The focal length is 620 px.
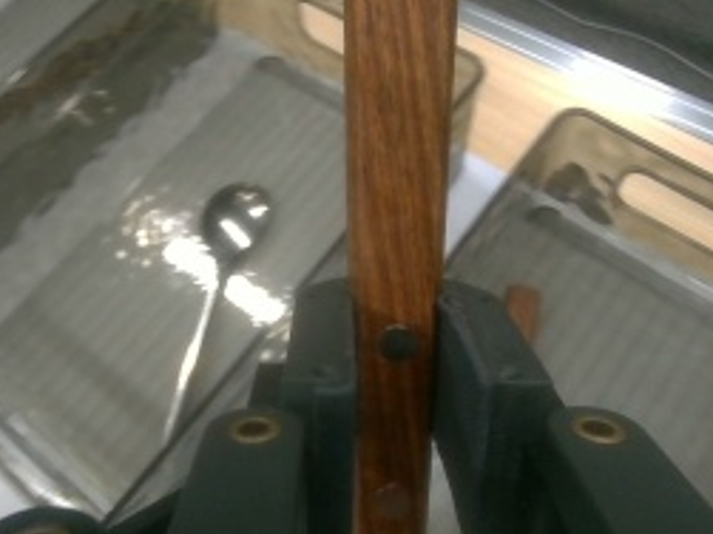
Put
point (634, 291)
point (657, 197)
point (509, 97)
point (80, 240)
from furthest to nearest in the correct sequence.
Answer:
point (509, 97)
point (80, 240)
point (634, 291)
point (657, 197)

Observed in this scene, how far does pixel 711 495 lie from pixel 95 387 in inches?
11.57

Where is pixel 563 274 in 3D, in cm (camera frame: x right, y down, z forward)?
(10.7, 0.4, 32.2)

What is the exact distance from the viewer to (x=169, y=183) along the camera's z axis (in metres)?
0.358

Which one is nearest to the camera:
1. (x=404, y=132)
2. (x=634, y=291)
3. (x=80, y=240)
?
(x=404, y=132)

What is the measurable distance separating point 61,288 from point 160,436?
0.104 metres

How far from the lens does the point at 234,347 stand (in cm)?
31.2

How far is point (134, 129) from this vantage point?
1.121ft

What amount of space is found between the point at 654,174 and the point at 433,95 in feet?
0.750

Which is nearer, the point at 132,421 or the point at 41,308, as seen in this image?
the point at 132,421

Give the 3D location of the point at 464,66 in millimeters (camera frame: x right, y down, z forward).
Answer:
(51, -95, 296)

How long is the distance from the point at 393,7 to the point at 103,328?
28.6 cm

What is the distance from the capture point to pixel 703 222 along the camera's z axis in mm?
279

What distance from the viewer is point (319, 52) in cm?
36.6

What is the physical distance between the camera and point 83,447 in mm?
294

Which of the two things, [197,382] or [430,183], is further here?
[197,382]

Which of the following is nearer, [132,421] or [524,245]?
[132,421]

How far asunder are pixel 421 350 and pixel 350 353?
0.044 feet

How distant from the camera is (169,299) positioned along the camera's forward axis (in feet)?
1.068

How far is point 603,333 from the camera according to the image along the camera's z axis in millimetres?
308

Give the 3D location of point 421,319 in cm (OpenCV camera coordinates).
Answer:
(0.9, 0.7, 8.4)

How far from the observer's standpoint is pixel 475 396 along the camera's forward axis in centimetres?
7.2

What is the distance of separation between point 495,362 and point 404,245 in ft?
0.063
